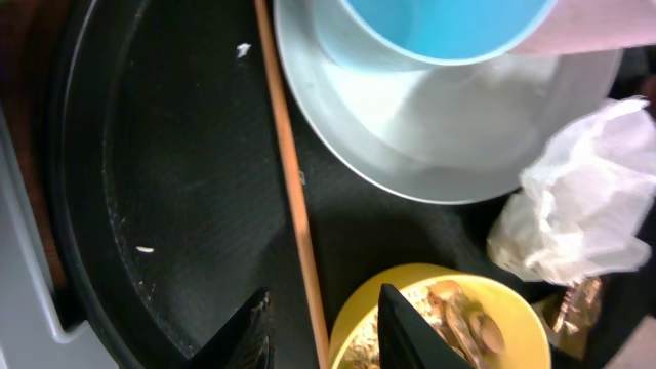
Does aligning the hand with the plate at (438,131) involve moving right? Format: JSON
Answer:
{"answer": true}
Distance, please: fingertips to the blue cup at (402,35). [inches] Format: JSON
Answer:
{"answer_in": 5.7}
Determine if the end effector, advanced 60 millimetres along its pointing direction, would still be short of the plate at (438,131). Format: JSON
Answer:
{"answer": true}
